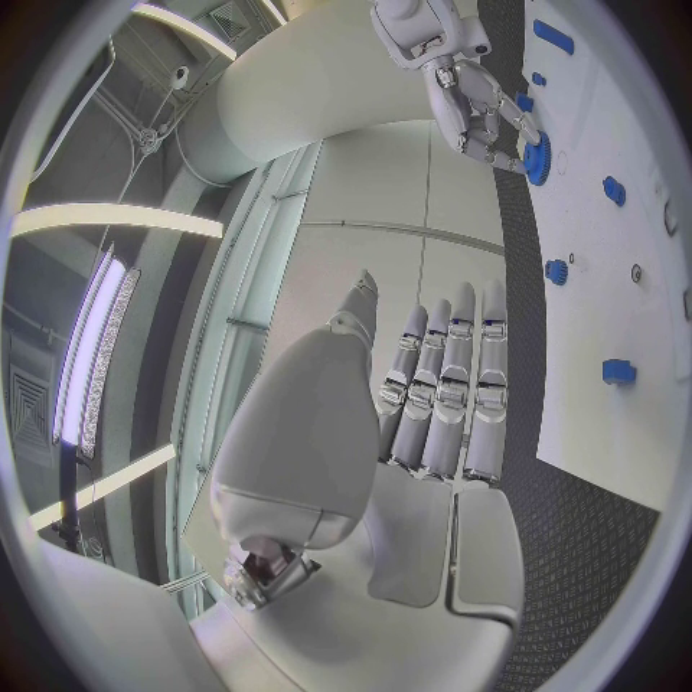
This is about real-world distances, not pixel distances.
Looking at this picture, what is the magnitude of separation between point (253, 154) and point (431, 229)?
1.512 meters

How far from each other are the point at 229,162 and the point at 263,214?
723 millimetres

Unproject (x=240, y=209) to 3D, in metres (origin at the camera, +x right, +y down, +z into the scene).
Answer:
(-1.095, -1.123, 1.590)

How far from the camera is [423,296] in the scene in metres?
0.932

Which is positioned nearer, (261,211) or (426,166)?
(426,166)

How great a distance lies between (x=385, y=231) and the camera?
3.444 ft

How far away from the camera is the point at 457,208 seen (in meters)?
0.925

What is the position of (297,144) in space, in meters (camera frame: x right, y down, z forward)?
(-0.418, -1.327, 1.220)

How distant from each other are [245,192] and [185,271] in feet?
2.851

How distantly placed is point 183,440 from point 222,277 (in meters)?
1.281

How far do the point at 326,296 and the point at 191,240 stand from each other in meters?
1.539

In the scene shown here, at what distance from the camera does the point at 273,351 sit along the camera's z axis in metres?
1.159

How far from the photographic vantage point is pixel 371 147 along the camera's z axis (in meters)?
1.176

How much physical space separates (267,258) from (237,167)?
812 millimetres

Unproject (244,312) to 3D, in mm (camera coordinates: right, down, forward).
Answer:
(-1111, -319, 1880)

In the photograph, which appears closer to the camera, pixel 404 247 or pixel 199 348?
pixel 404 247

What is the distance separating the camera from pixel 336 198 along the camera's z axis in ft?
3.946

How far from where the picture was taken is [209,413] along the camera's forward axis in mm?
1566

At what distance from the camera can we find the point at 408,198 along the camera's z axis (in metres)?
1.027

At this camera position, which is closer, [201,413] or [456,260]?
[456,260]

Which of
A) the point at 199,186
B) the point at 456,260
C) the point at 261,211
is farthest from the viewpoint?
the point at 261,211

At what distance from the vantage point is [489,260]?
848 millimetres

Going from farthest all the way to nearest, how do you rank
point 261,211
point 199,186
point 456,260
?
point 261,211 > point 199,186 > point 456,260
